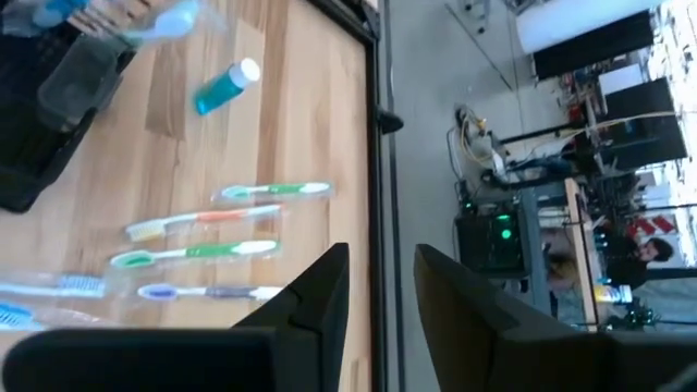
**how wide the small teal bottle near <229, 83> is? No need to be exact. Don't use digits.**
One inch

**What's the range from the camera to the toothbrush near <146, 230>? No need to be exact. Don't use digits.**
Thirteen inches

**Could you estimate how far the small teal bottle near <229, 83> is from the camera? No need to be exact. Don't use digits.**
Fourteen inches

